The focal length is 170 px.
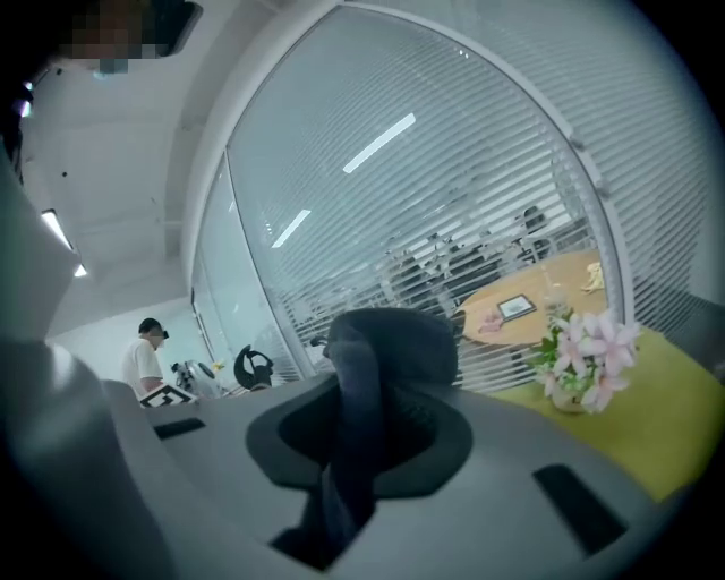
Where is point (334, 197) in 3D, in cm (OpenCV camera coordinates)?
(-7.7, -25.5, 45.0)

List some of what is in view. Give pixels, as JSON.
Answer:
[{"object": "dark cloth", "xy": [375, 363]}]

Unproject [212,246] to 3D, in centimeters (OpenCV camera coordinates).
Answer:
(-117.3, -32.2, 107.1)

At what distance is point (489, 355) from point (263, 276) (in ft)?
2.86

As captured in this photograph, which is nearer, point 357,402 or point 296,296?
point 357,402

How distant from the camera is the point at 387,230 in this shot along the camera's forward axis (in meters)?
0.40

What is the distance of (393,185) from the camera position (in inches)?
14.30

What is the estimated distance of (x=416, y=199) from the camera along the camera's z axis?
347mm

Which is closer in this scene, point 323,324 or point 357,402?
point 357,402

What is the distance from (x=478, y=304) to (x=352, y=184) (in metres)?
0.43

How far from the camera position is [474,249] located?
0.31 m

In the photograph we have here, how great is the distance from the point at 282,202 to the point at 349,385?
0.67 metres

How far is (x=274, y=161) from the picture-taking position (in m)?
0.55

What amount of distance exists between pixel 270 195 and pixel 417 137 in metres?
0.57

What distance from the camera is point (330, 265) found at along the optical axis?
512mm

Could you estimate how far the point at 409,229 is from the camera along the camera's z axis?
1.222ft

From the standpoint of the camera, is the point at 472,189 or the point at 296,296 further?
the point at 296,296

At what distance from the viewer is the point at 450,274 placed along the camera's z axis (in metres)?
0.35
